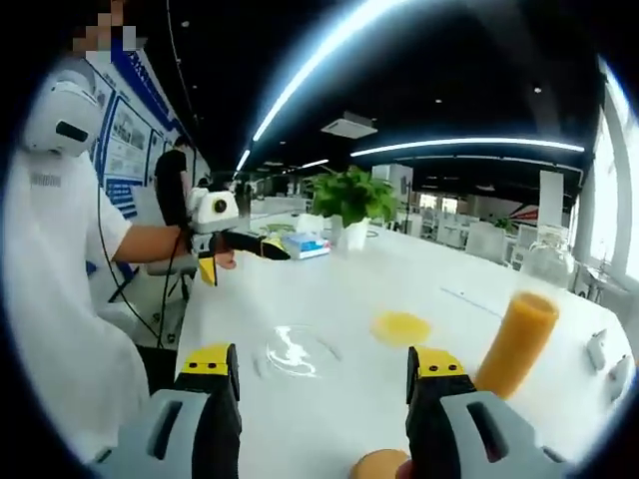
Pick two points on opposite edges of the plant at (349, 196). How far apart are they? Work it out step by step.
Actual span ≈ 28.3 cm
Opposite edges: (312, 202), (391, 190)
Apparent span = √((391 - 312)² + (202 - 190)²) = 80 px
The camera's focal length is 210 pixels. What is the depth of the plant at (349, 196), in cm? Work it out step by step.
Depth = focal length · actual span / apparent span = 210 · 28.3 / 80 = 74.3 cm
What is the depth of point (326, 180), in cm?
71.1
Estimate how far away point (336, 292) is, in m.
0.435
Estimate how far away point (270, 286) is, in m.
0.429
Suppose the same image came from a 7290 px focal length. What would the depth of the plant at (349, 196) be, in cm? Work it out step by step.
Depth = focal length · actual span / apparent span = 7290 · 28.3 / 80 = 2578.8 cm
